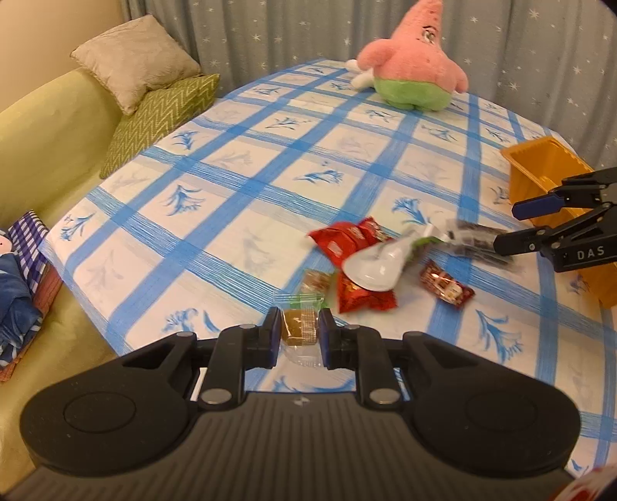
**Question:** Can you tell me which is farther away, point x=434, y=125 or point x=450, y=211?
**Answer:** point x=434, y=125

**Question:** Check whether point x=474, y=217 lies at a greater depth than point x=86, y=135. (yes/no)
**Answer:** no

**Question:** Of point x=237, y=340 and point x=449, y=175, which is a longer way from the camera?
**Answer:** point x=449, y=175

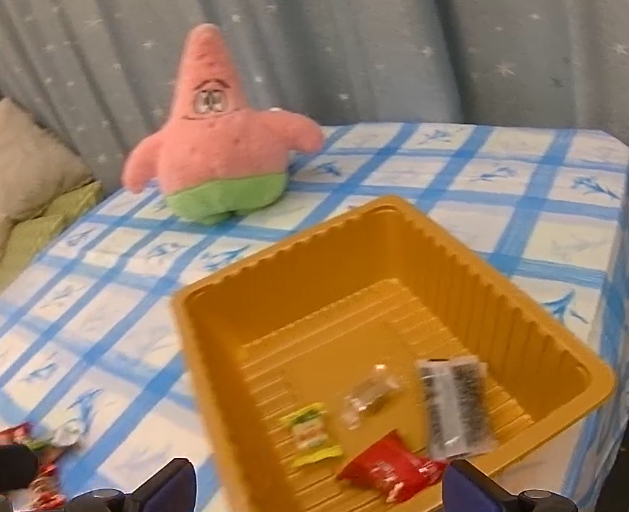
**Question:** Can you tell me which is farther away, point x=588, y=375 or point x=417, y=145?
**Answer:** point x=417, y=145

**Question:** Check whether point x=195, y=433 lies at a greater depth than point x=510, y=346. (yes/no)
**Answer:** yes

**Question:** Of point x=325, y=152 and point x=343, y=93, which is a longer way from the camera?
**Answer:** point x=343, y=93

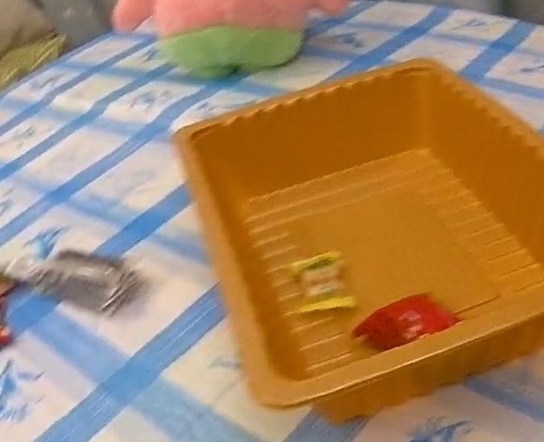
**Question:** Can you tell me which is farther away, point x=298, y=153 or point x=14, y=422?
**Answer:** point x=298, y=153

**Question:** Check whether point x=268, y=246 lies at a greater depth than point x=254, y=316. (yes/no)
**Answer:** yes

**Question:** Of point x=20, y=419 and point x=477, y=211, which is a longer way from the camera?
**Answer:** point x=477, y=211

